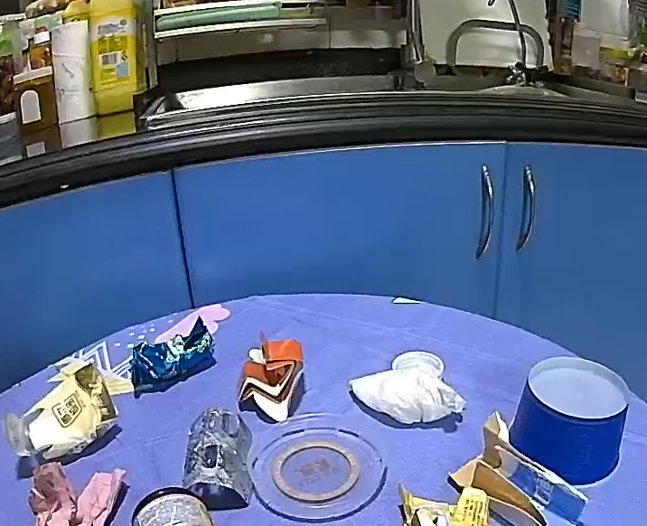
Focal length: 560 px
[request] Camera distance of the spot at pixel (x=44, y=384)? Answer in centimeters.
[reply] I'd say 44.6 centimetres.
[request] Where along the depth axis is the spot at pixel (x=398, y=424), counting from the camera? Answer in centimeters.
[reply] It's about 37.5 centimetres away.
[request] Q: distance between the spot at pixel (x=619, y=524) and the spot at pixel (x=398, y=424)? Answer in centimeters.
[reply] Roughly 16.8 centimetres in a straight line.
